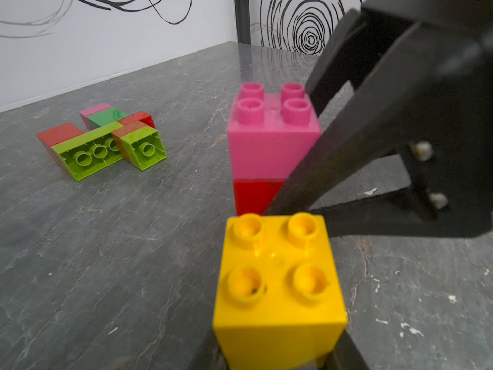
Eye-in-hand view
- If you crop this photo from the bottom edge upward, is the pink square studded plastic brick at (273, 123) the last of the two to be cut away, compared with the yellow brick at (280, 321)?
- yes
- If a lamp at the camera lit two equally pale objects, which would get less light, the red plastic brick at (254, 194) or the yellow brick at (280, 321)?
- the red plastic brick
